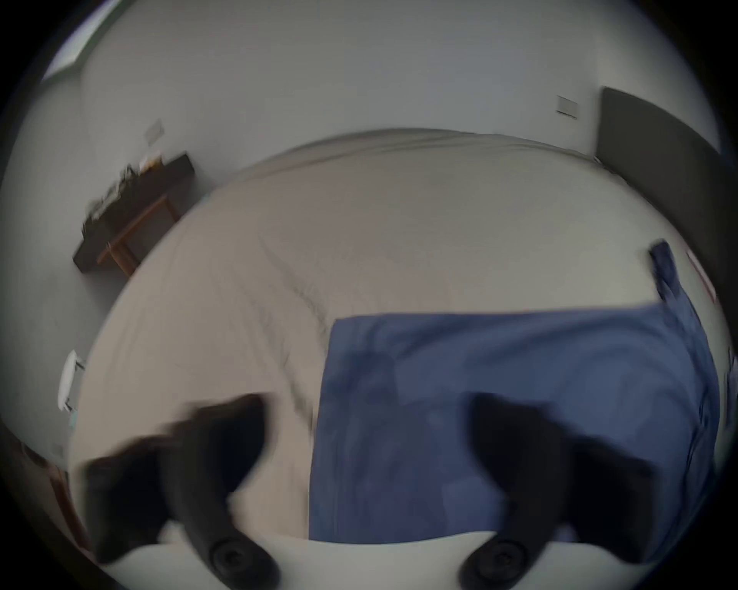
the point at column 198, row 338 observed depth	20.0 centimetres
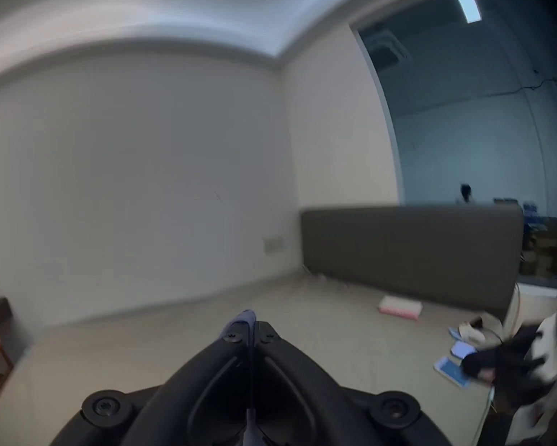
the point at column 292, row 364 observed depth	6.7 centimetres
